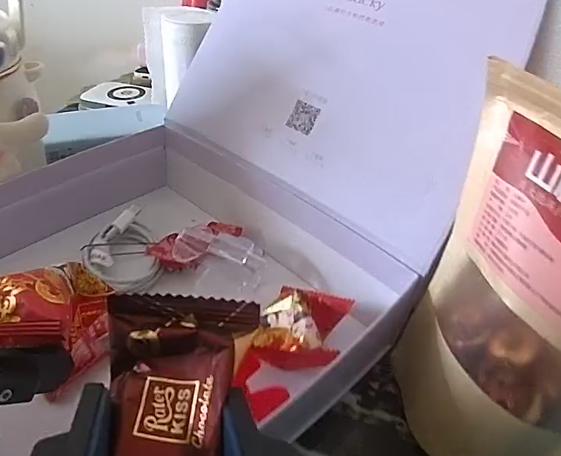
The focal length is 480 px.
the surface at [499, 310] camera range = 19.6 cm
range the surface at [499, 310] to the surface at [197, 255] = 17.9 cm
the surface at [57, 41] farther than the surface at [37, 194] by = 31.0 cm
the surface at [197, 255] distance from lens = 29.1 cm
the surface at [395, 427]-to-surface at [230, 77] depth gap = 8.7 cm
